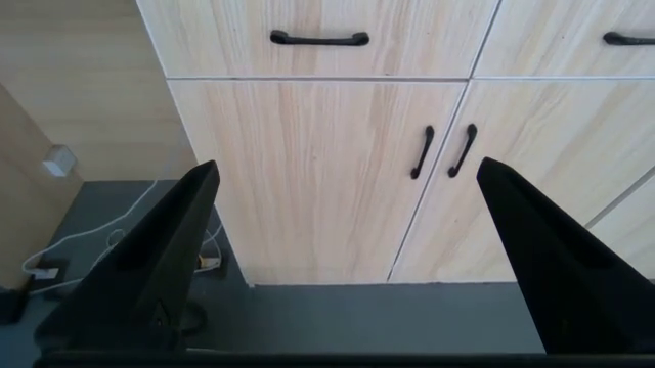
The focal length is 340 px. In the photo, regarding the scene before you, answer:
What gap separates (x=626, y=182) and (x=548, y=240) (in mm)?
889

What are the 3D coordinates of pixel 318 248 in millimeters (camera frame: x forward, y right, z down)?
(922, -22, 178)

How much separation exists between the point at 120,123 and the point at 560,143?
1.338 m

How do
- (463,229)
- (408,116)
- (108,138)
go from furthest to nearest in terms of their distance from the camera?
(108,138)
(463,229)
(408,116)

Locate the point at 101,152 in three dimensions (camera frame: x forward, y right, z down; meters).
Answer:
(1.345, -0.905, -0.126)

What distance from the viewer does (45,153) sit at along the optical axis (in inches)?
47.67

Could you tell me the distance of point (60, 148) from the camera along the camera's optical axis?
4.139ft

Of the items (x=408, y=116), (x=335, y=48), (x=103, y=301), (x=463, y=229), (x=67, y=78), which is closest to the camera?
(x=103, y=301)

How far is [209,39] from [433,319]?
0.976m

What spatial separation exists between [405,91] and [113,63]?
93.6 cm

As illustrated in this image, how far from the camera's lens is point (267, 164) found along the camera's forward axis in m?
0.677

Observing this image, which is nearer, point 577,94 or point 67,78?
point 577,94

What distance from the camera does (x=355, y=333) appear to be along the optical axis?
1.015m

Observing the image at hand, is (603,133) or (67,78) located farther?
(67,78)

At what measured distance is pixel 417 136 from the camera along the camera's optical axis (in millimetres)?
617

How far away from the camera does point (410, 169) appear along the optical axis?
68.0cm

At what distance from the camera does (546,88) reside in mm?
538

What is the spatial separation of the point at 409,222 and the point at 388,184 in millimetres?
167

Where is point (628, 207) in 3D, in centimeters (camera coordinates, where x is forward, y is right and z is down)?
(78.1, 70.4, 5.4)

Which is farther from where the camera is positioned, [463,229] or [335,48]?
[463,229]

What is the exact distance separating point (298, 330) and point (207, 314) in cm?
29.6

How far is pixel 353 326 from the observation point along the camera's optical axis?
102.7cm

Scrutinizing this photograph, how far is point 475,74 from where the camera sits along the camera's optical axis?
524 mm
